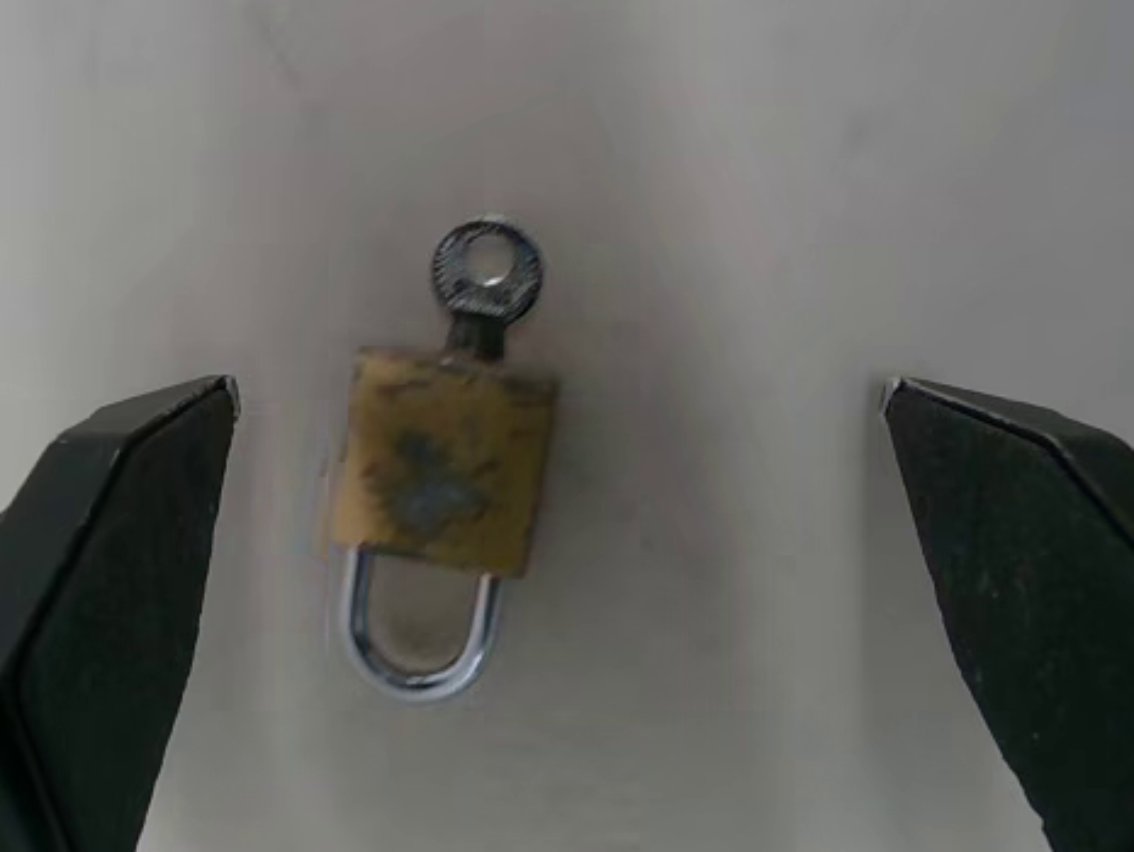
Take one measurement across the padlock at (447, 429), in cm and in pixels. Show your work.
Actual span ≈ 5.6 cm
Endpoints: (400, 696), (485, 219)
Span in the image = sqrt((485 - 400)^2 + (696 - 219)^2) = 485 px
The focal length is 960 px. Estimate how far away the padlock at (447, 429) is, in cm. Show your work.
Depth = focal length * actual span / span in the image = 960 * 5.6 / 485 = 11.1 cm
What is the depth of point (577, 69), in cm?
10.7
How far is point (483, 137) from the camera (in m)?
0.11
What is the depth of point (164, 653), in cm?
8.2
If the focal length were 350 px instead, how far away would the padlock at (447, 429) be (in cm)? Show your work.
Depth = focal length * actual span / span in the image = 350 * 5.6 / 485 = 4.0 cm
